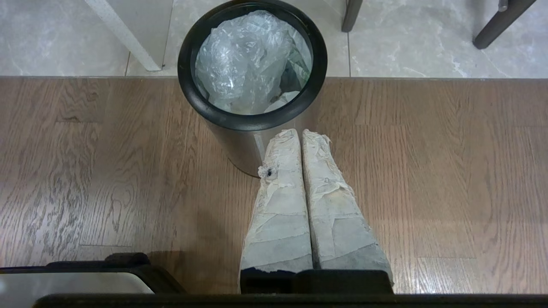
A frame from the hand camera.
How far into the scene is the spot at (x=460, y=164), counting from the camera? Roughly 664 mm
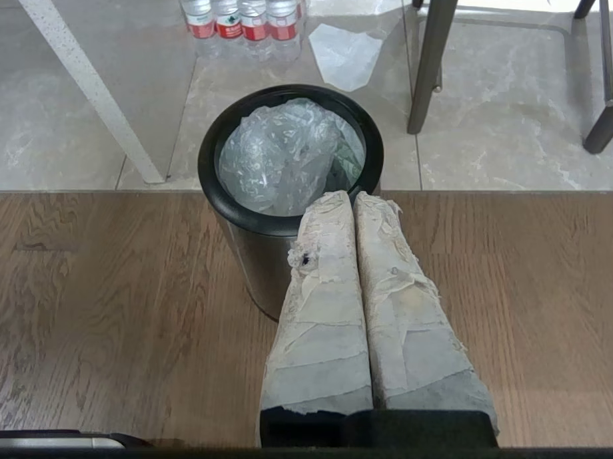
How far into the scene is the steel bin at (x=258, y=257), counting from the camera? Roughly 492 mm
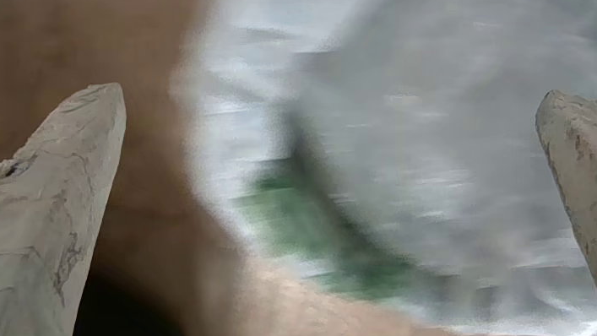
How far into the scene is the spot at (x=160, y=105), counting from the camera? Roughly 513 mm
